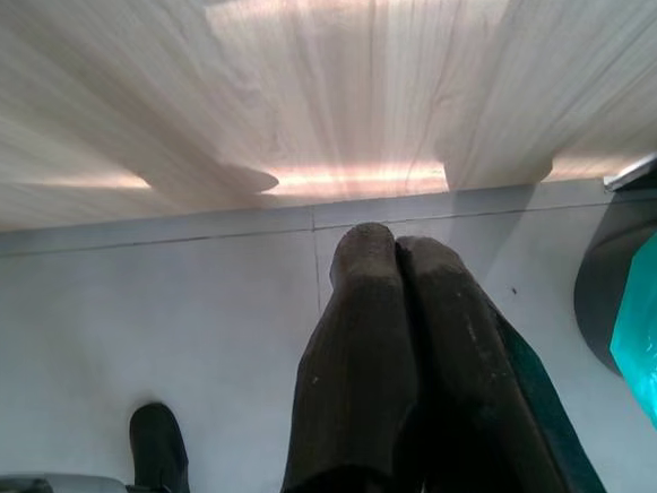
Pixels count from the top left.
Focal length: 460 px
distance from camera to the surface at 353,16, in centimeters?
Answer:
Roughly 21.7 cm
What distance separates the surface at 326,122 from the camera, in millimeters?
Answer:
Roughly 349 mm
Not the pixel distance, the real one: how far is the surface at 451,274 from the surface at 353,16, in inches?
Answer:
Roughly 7.3 in
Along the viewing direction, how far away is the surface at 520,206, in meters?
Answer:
Roughly 0.621 m
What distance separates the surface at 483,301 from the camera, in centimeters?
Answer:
Roughly 6.9 cm
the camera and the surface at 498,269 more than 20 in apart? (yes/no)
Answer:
Yes
